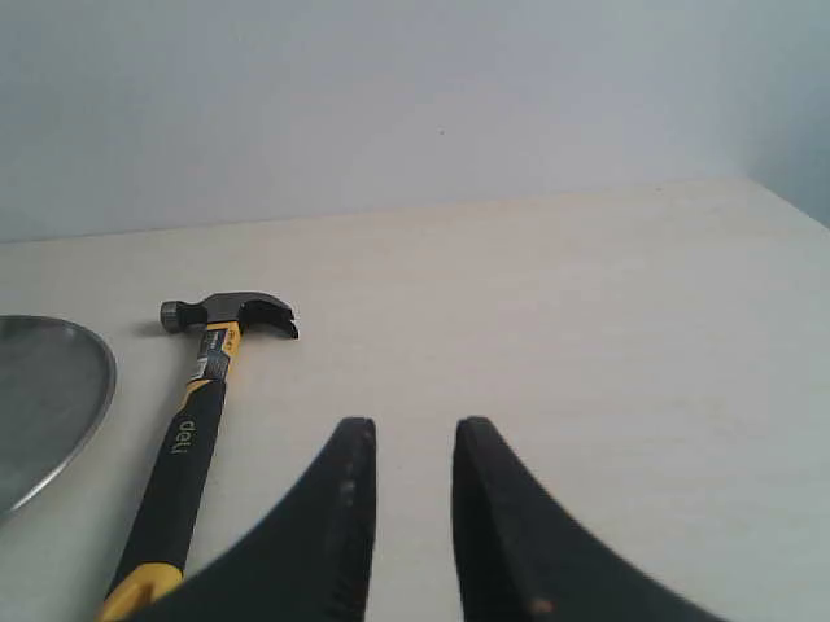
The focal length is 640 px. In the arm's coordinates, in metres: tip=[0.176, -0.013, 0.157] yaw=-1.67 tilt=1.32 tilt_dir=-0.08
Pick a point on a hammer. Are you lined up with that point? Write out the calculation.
Hammer: pixel (195, 415)
Spot straight below the gripper: below the image
Offset right in the image ≈ -0.142 m
Offset up in the image ≈ 0.192 m
Image right, in the arm's axes = (cos(yaw), sin(yaw)) = (cos(-1.67), sin(-1.67)) = (-0.099, -0.995)
Image up, in the arm's axes = (-sin(yaw), cos(yaw)) = (0.995, -0.099)
Move = offset right × image right + offset up × image up = -0.142 × (-0.099, -0.995) + 0.192 × (0.995, -0.099) = (0.205, 0.122) m
New position = tip + move = (0.176, -0.013) + (0.205, 0.122) = (0.381, 0.109) m
Length of the move = √(0.205² + 0.122²) = 0.239 m
Lined up (within 0.02 m)? 0.239 ≥ 0.02, so no
